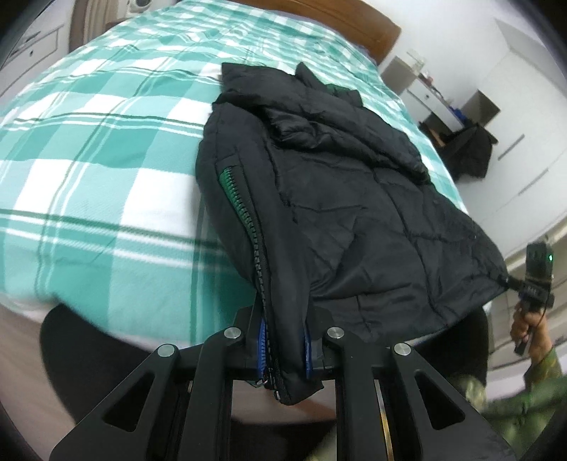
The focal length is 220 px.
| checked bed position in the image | (106,142) |
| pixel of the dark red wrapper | Dark red wrapper not visible. |
